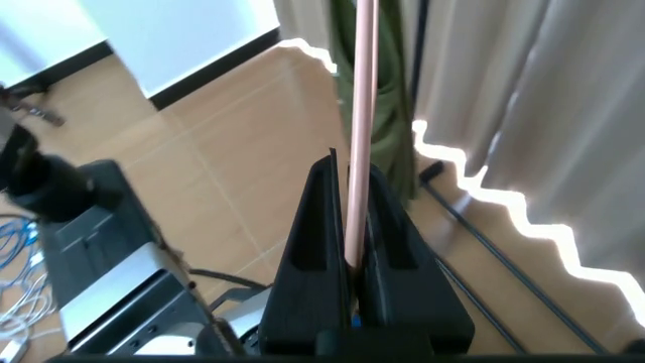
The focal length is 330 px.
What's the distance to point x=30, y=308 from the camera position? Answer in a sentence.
Point x=30, y=308 appears at a camera distance of 125.3 cm.

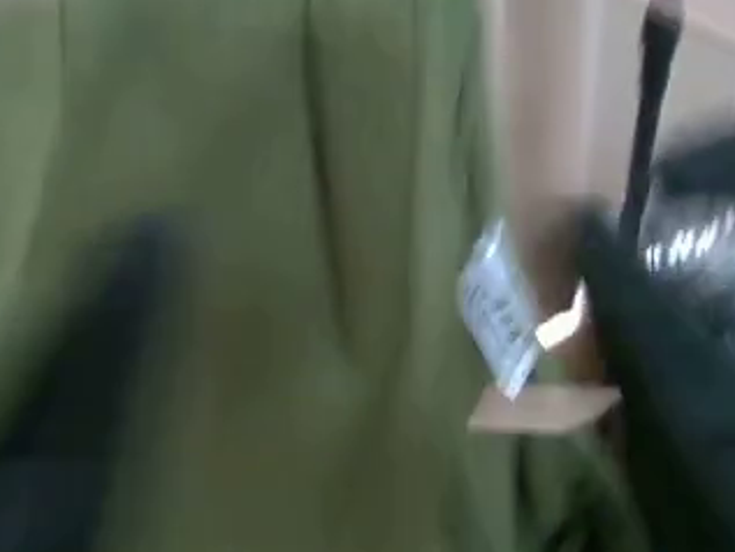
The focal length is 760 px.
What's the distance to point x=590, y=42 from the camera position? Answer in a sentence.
Point x=590, y=42 appears at a camera distance of 97.0 cm.

